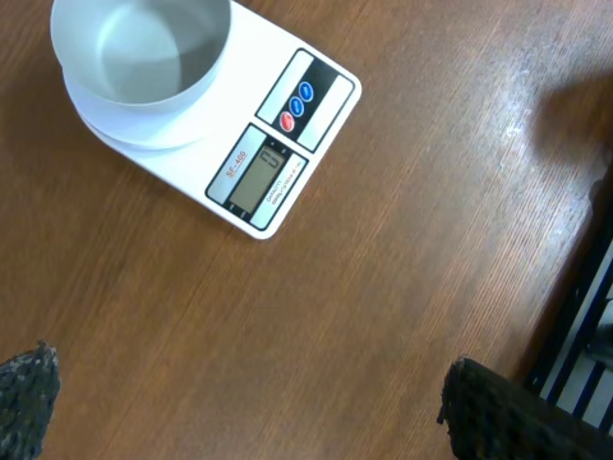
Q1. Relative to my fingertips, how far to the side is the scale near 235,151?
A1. Left by 1.7 centimetres

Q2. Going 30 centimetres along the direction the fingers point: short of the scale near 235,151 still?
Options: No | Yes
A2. No

